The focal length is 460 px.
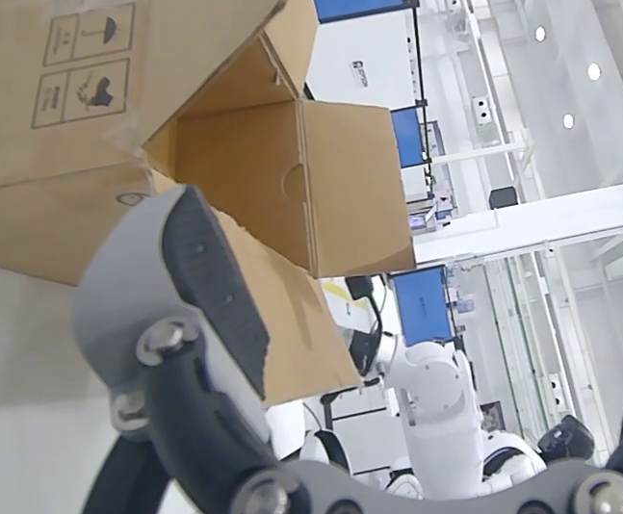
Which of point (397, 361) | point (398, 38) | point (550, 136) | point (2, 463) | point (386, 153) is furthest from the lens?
point (550, 136)

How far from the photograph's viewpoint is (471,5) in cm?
645.8

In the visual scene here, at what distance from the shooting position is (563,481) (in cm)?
6.0

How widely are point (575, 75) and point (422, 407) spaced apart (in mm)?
6280

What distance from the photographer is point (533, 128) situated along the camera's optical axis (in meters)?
6.168

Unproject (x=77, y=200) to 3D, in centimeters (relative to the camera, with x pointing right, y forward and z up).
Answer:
(-11.8, 27.0, 3.0)

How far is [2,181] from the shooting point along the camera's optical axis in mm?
258

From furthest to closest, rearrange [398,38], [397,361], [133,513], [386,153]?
1. [398,38]
2. [397,361]
3. [386,153]
4. [133,513]

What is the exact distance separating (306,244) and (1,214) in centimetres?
30.1

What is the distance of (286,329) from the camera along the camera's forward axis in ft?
1.057

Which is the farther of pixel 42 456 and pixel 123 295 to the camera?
pixel 42 456

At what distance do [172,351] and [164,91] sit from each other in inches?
6.89

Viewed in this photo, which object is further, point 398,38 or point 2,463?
point 398,38

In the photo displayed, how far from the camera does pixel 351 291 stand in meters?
0.660

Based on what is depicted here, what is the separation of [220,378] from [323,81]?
3.898m

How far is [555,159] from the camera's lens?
5988 mm

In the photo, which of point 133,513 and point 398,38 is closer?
point 133,513

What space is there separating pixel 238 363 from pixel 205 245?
26 mm

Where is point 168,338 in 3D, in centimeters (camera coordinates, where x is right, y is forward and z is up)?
(-2.3, 8.7, -1.3)

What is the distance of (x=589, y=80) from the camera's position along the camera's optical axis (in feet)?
16.798

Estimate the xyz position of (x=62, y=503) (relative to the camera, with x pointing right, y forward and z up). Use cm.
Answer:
(-17.3, 39.3, -17.4)

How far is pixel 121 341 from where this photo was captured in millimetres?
94

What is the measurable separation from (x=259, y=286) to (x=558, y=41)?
22.609 ft
